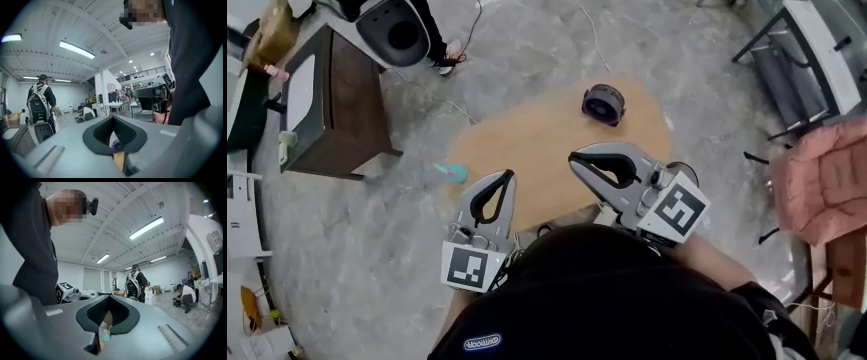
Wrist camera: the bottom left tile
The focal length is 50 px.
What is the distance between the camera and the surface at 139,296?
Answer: 97 cm
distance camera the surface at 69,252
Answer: 239 cm
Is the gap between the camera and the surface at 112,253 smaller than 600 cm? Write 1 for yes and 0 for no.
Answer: 1
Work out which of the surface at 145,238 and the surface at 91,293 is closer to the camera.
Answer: the surface at 145,238
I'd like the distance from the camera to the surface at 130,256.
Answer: 346 cm
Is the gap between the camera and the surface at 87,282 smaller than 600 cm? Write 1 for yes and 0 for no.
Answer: 1
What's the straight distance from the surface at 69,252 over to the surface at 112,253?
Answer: 245 cm
